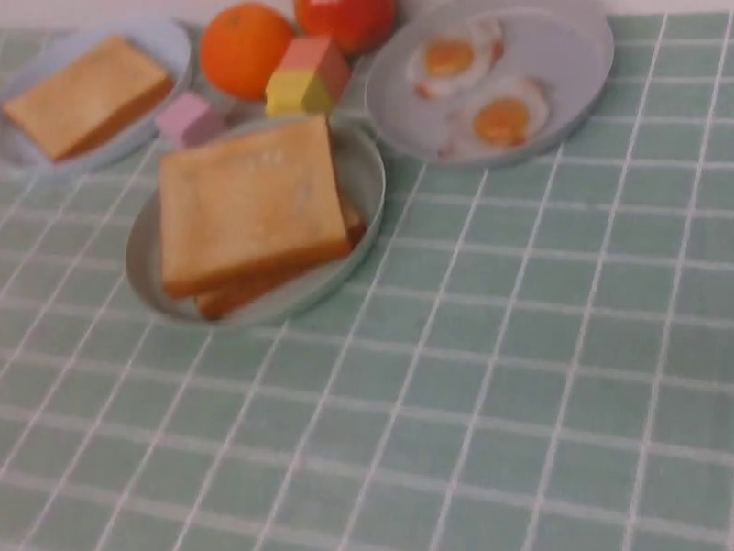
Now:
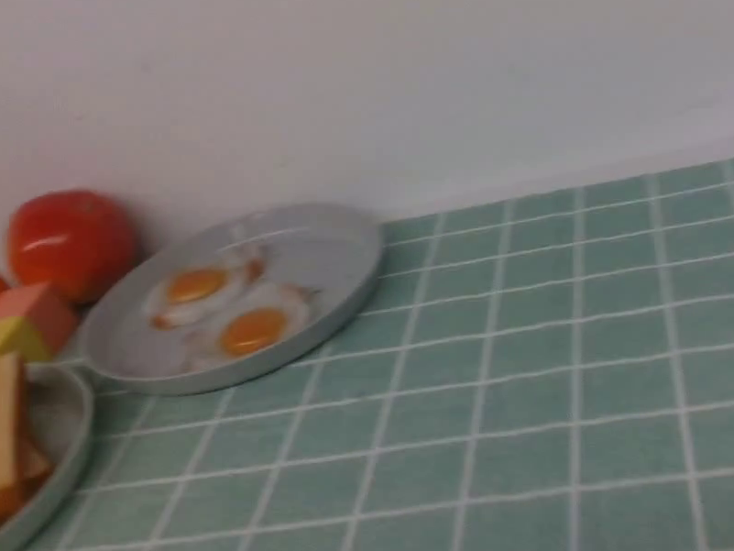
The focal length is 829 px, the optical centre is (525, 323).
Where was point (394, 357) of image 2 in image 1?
[617, 170]
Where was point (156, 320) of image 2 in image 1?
[419, 88]
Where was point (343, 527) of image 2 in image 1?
[579, 316]
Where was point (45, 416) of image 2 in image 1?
[345, 170]
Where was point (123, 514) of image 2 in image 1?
[414, 267]
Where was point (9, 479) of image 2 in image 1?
[343, 233]
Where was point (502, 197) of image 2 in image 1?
[727, 7]
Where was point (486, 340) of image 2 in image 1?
[696, 170]
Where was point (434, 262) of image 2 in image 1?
[655, 73]
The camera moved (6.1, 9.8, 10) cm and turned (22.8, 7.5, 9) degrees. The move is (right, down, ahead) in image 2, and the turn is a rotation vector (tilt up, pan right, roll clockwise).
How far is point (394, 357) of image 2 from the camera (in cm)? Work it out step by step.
In image 1: (617, 170)
Lens distortion: small
Without the rotation = (617, 170) rotated by (-22.8, -7.5, -9) degrees = (509, 499)
Disparity in y = 499 - 357 = 142 px
Pixels from centre = 499 - 323 = 176 px
Depth = (focal length * move down - pixels from centre * move ahead) / disparity = (829 * 9.8 - 176 * 10) / 142 = (8124.2 - 1760) / 142 = 6364.2 / 142 = 44.8 cm
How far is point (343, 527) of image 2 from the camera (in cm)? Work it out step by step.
In image 1: (579, 316)
Lens distortion: small
Without the rotation = (579, 316) rotated by (-22.8, -7.5, -9) degrees = (495, 662)
Disparity in x = 495 - 343 = 152 px
Pixels from centre = 495 - 525 = -30 px
Depth = (focal length * move right - pixels from centre * move ahead) / disparity = (829 * 6.1 - (-30) * 10) / 152 = (5056.9 - (-300)) / 152 = 5356.9 / 152 = 35.2 cm
